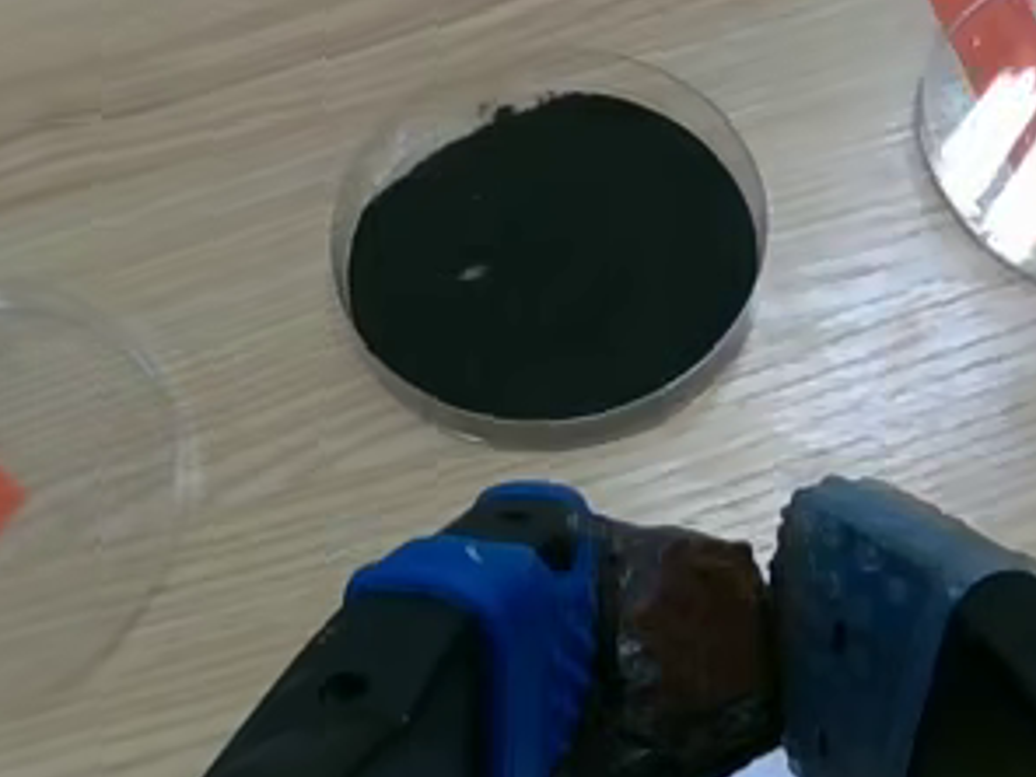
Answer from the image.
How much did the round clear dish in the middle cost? Can't tell from the photo.
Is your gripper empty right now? No, a dark brown object is held between the gripper's fingers.
Give your best guess for how wide the iron filings at <551, 253> is. Tell me briefly. About 8.3 cm across.
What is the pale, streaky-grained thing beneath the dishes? It is a surface with a light wood-grain look, like a tabletop.
